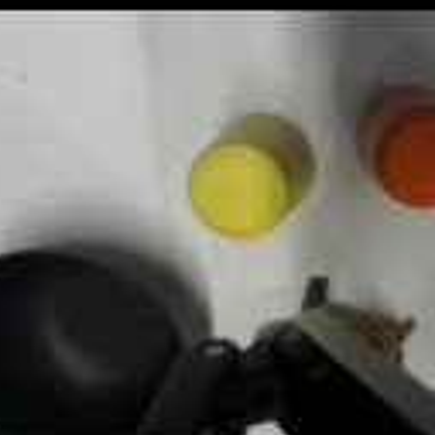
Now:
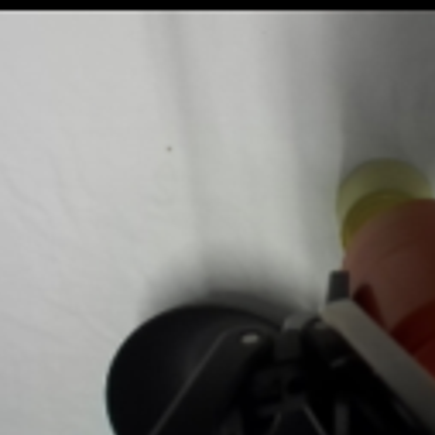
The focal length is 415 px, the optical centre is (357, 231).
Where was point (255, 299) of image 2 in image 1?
[122, 253]
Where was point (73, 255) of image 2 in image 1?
out of view
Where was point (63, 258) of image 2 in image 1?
out of view
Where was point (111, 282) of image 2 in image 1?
out of view
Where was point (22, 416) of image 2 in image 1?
out of view
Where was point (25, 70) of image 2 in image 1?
out of view
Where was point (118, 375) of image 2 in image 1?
out of view
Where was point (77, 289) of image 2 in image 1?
out of view
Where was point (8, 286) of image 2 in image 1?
out of view
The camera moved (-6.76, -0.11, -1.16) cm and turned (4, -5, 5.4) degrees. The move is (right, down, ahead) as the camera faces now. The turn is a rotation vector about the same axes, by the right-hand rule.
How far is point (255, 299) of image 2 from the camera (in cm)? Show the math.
In image 1: (122, 253)
Lens distortion: small
With the camera's turn undone = (122, 253) rotated by (-4, 5, -5.4) degrees = (170, 300)
Shift in x = 170 - 255 = -85 px
Pixels from centre = 170 - 357 = -187 px
Depth = (focal length * move right - pixels from centre * move ahead) / shift = (415 * (-6.76) - (-187) * (-1.16)) / (-85) = (-2805.4 - 216.92) / (-85) = -3022.32 / (-85) = 35.6 cm
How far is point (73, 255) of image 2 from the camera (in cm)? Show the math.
In image 1: out of view, so can't triangulate
Depth by eye ~ 35.1 cm
